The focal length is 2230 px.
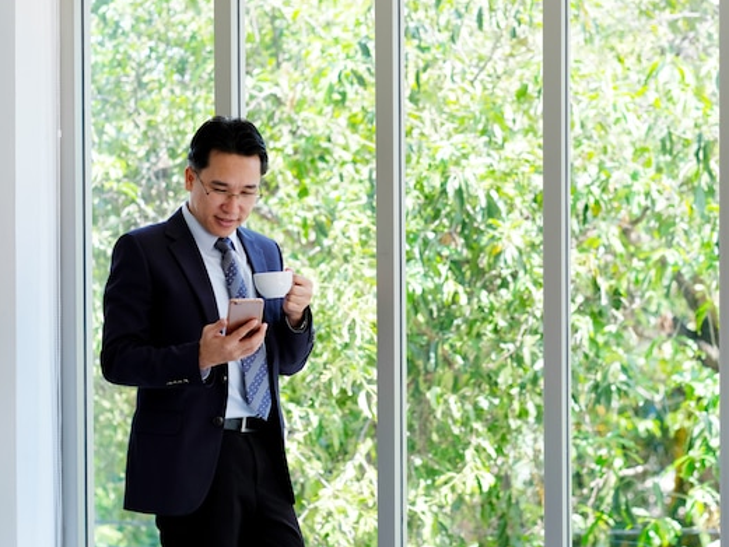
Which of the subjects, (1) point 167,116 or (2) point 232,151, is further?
(1) point 167,116

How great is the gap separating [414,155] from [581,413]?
82cm

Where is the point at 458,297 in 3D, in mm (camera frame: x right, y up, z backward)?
(238, -60, -5667)

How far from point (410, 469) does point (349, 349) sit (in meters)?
0.36

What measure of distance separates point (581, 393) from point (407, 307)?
574 mm

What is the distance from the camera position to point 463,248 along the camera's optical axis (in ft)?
18.6

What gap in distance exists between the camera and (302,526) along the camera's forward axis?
19.6 feet

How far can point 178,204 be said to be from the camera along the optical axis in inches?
249

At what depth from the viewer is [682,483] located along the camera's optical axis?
5256 millimetres

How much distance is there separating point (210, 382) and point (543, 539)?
3.44 ft

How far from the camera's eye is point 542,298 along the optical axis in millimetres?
5497

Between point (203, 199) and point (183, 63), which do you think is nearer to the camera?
point (203, 199)

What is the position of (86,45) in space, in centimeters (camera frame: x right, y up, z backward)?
(-82, 67, -658)

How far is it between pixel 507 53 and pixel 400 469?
1.12 meters

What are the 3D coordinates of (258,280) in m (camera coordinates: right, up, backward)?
(-0.24, -0.02, -4.95)

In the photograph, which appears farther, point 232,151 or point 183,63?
point 183,63

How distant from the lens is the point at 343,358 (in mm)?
5929

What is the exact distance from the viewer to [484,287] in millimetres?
5620

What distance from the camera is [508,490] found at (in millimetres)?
5584

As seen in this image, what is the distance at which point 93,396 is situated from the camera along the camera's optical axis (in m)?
6.58

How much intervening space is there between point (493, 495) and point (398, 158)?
0.90 meters
